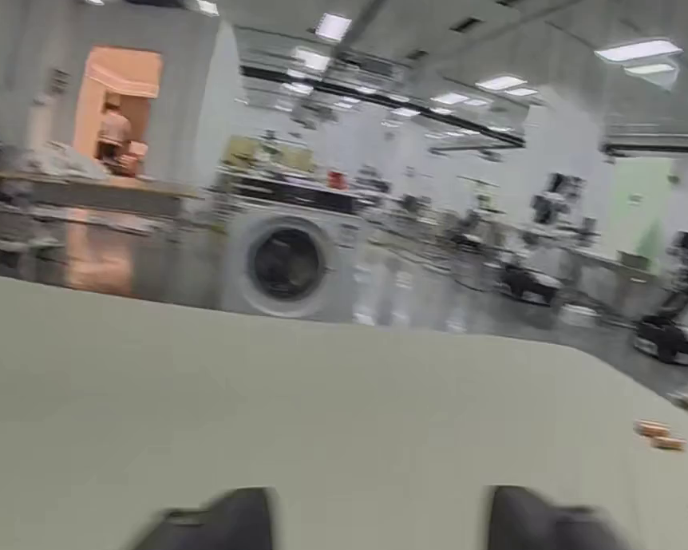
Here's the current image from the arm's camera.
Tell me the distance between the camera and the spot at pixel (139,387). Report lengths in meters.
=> 0.60
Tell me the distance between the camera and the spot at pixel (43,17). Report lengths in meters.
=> 4.81
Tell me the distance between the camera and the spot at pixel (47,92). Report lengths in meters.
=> 5.37
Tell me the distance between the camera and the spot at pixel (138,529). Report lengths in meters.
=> 0.35
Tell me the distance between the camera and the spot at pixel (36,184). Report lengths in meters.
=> 1.72
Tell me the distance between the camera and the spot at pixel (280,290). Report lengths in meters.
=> 2.26
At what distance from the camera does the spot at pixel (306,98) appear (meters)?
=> 7.97
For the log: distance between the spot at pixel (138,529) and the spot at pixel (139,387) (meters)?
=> 0.28
